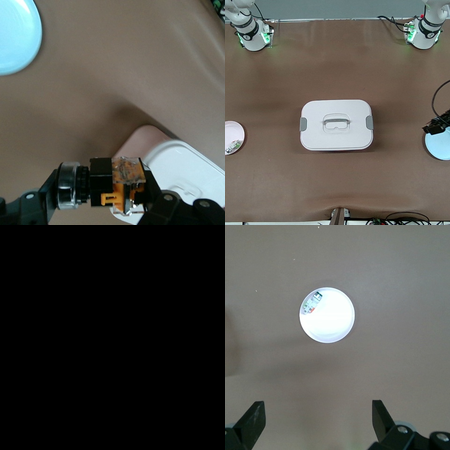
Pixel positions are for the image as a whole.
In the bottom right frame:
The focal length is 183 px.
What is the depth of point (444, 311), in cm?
61.3
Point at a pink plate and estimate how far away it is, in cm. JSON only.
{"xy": [331, 321], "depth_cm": 62.5}
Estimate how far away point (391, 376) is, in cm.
65.2
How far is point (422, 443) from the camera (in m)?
0.10
